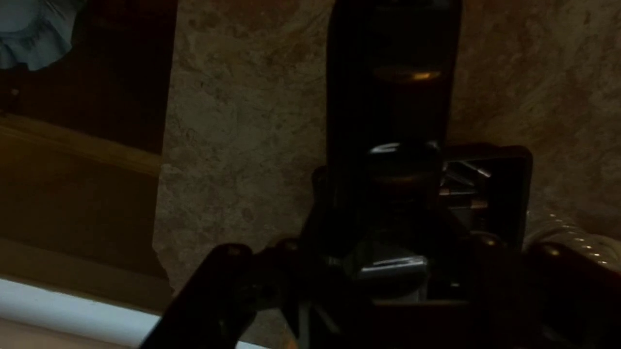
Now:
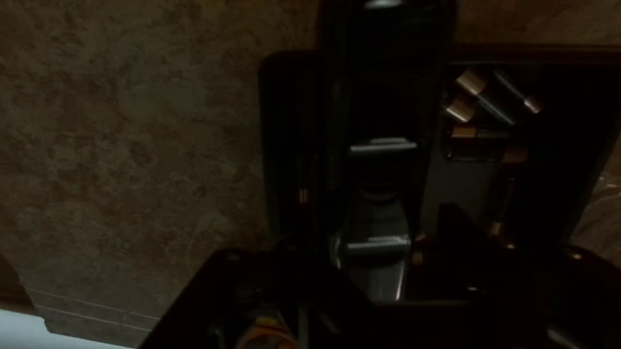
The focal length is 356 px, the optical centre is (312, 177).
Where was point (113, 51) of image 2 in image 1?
[235, 162]
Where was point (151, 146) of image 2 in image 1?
[253, 210]
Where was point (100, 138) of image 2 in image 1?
[226, 208]
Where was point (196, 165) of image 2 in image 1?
[279, 219]
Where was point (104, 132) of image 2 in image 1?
[228, 204]
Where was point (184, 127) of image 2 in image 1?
[271, 198]
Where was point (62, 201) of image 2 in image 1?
[203, 244]
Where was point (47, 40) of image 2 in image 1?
[202, 161]
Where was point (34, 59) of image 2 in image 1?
[195, 170]
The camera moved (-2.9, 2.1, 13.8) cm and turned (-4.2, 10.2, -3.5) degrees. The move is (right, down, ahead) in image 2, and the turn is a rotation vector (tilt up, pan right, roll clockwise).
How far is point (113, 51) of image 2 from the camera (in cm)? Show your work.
Match in image 1: (235, 162)
Lens distortion: small
Corrected for the turn = (235, 162) rotated by (4.2, -10.2, 3.5) degrees = (166, 127)
Shift in y = 127 - 51 = 76 px
Pixels from centre = 127 - 177 = -50 px
Depth = (focal length · move down - pixels from centre · move ahead) / shift = (356 · 2.1 - (-50) · 13.8) / 76 = (747.6 - (-690)) / 76 = 1437.6 / 76 = 18.9 cm
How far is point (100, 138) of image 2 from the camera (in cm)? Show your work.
Match in image 1: (226, 208)
Lens distortion: small
Corrected for the turn = (226, 208) rotated by (4.2, -10.2, 3.5) degrees = (154, 175)
Shift in x = 154 - 100 = 54 px
Pixels from centre = 154 - 312 = -158 px
Depth = (focal length · move right - pixels from centre · move ahead) / shift = (356 · (-2.9) - (-158) · 13.8) / 54 = (-1032.4 - (-2180.4)) / 54 = 1148 / 54 = 21.3 cm
